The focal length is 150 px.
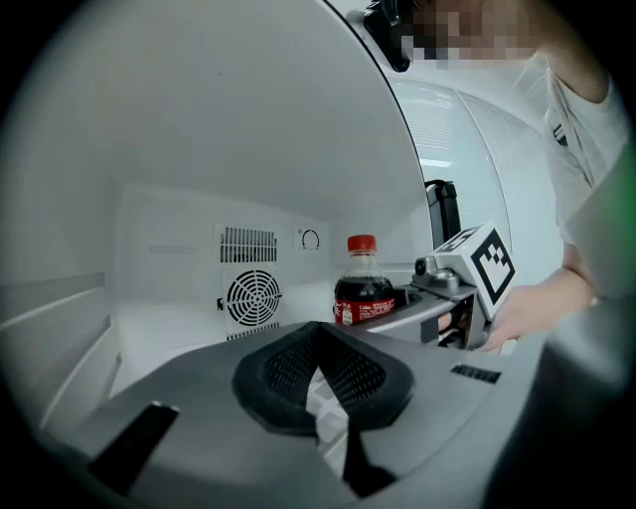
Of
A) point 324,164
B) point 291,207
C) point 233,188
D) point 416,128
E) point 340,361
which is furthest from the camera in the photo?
point 416,128

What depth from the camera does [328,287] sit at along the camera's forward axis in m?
0.321

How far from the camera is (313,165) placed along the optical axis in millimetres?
130

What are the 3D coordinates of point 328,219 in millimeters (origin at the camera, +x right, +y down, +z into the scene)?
(19, -72, 300)

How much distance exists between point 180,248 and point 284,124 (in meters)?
0.163

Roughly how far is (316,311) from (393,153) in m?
0.286

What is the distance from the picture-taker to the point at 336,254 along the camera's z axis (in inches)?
12.31

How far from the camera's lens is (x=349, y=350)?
75mm

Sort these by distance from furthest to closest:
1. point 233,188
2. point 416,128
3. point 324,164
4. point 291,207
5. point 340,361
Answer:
1. point 416,128
2. point 291,207
3. point 233,188
4. point 324,164
5. point 340,361

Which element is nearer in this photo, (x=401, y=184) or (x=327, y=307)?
(x=401, y=184)

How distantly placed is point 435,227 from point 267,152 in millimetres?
261

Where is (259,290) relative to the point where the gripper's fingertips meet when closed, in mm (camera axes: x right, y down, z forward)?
(-89, -3, 86)

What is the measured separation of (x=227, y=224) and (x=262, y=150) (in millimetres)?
112

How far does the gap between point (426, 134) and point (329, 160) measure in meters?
2.498

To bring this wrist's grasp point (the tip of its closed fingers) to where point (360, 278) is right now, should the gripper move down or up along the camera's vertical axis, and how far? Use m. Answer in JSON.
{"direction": "up", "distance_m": 0.031}

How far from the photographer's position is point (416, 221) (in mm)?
214

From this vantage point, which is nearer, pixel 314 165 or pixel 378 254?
pixel 314 165

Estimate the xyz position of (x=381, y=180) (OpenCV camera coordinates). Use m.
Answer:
(0.072, -0.086, 0.157)

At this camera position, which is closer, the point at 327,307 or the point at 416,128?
the point at 327,307

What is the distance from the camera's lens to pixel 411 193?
0.610 ft

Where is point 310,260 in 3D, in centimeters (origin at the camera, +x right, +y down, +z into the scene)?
(-1.6, 1.3, 28.6)

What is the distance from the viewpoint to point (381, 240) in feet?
0.828

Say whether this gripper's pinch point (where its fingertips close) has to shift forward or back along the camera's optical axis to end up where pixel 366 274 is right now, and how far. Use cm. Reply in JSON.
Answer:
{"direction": "forward", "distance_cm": 2.2}

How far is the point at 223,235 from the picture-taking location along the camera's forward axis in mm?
171

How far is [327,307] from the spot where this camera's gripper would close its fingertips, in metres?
0.221

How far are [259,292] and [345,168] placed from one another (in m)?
0.185

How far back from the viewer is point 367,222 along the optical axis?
0.874 feet
